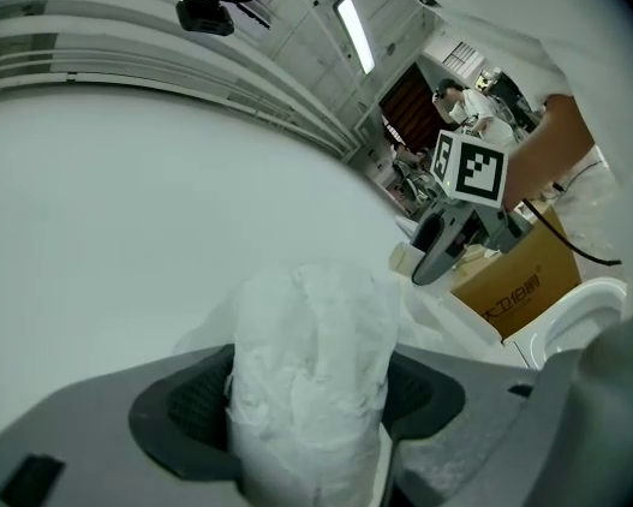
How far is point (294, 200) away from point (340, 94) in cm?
271.4

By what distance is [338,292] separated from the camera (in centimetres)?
9.5

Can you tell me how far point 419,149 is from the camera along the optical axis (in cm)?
378.2

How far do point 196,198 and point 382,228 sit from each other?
1.354 metres

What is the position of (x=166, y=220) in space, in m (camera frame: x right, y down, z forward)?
(-0.289, -0.064, 0.279)

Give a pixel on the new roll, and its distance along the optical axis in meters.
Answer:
(310, 395), 0.064 meters

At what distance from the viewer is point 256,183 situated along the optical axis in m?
0.602

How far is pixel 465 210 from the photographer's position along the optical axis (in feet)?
0.555

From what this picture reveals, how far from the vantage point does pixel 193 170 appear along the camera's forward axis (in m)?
0.424

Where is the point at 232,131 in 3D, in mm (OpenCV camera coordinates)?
(-460, -688, 829)

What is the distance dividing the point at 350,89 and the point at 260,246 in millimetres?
3220

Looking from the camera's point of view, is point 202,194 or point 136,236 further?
point 202,194

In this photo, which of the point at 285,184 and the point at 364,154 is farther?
the point at 364,154

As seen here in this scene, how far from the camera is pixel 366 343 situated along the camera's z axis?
0.275ft

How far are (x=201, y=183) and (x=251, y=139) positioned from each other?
69.8 cm

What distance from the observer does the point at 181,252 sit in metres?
0.268

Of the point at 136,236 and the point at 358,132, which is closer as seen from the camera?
the point at 136,236

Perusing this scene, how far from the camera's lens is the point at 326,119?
7.012ft
